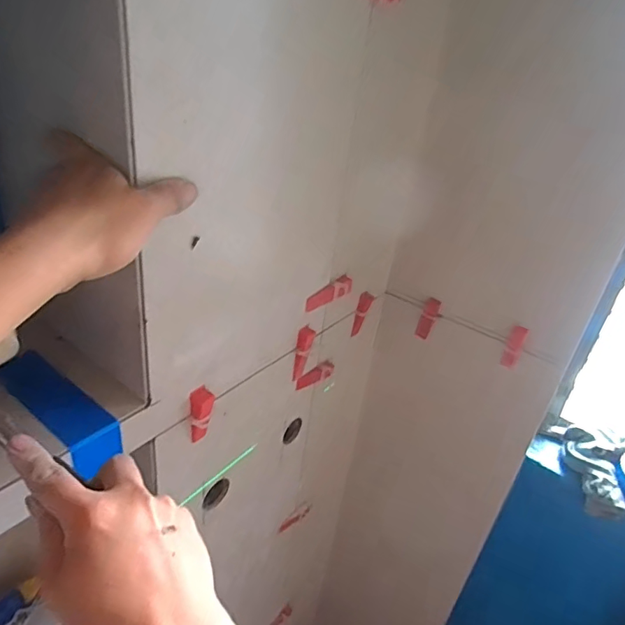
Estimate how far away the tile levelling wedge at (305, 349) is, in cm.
62.2
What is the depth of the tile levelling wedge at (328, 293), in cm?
61.2
